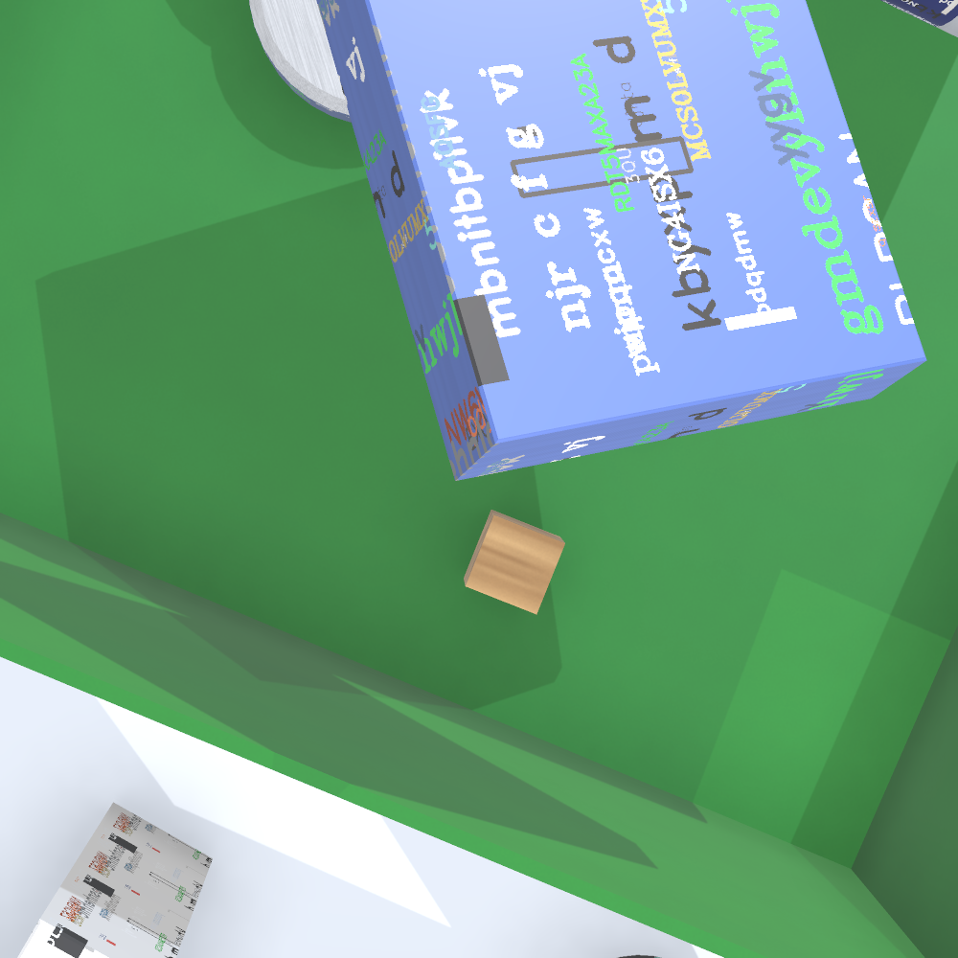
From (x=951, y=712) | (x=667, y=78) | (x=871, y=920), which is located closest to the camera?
(x=667, y=78)

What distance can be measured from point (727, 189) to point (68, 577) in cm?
25.2

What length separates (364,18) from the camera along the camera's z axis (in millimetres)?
597

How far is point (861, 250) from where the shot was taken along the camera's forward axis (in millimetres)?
619

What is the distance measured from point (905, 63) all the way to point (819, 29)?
1.25 inches

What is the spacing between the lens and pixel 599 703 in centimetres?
82.3

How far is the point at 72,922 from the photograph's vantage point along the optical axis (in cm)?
67.1

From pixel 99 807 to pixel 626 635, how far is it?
192mm

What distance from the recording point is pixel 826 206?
0.62 m

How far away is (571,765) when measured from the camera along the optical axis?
79.1 centimetres

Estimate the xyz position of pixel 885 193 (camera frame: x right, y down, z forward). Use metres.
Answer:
(0.139, -0.098, 0.815)

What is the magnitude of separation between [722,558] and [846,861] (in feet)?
0.38

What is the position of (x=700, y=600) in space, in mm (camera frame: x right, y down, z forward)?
(77, 42, 822)

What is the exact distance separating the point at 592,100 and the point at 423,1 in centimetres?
4.9

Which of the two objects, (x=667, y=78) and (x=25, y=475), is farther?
(x=25, y=475)

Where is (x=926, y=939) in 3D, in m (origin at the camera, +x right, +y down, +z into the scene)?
(0.135, 0.139, 0.716)

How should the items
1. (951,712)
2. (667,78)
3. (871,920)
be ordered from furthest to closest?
1. (951,712)
2. (871,920)
3. (667,78)

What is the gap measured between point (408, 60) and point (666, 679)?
300mm

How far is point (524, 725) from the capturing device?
0.82 m

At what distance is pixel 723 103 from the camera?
2.031 ft

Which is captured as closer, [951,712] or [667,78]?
[667,78]

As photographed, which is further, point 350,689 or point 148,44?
point 148,44

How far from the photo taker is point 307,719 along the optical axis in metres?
0.67
